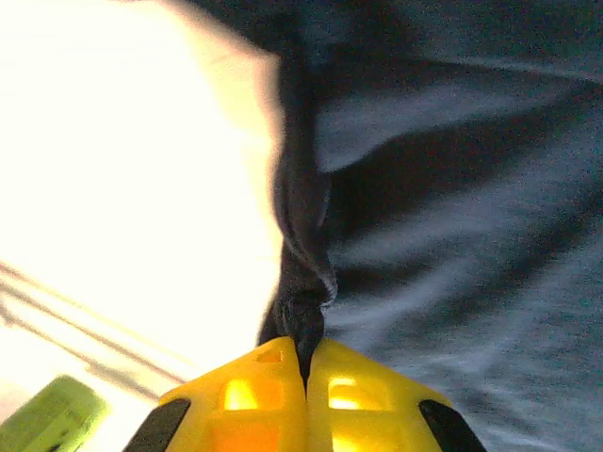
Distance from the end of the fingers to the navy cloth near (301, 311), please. Approximately 1.8cm.
